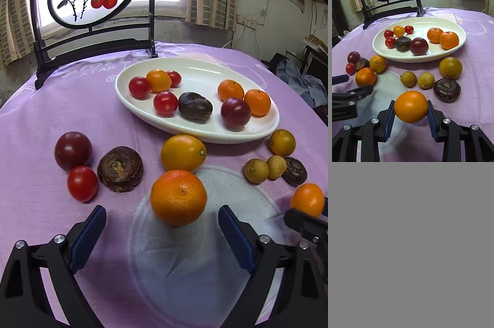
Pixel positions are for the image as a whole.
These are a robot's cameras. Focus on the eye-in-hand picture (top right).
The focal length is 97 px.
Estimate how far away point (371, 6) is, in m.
0.939
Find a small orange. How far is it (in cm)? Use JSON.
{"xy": [411, 106], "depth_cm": 9.4}
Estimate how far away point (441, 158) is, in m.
0.087
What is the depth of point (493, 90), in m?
0.124
